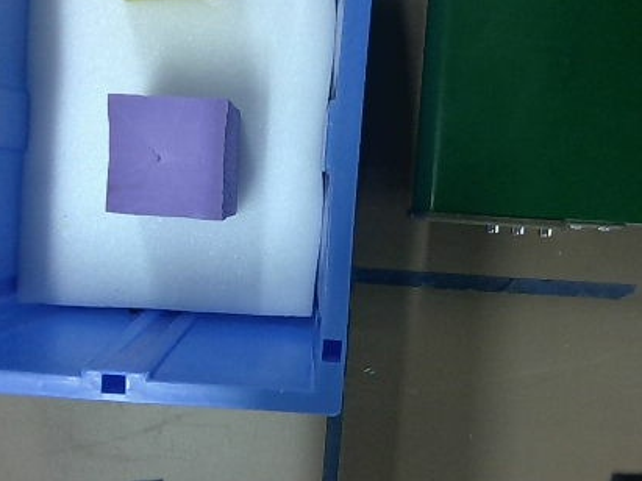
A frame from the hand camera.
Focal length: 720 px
In this image, the depth of the spot at column 230, row 220 is roughly 41.6 centimetres.
The spot at column 314, row 85 lies at roughly 40.9 centimetres from the camera.
Checking the spot at column 497, row 341 against the spot at column 639, row 208, the farther from the camera turns out to be the spot at column 497, row 341.
The spot at column 325, row 224 lies at roughly 33.6 centimetres from the camera.
Looking through the camera, the spot at column 82, row 156 is about 41.1 centimetres away.
Along the camera's viewing axis, the spot at column 406, row 475 is 46.4 centimetres out.
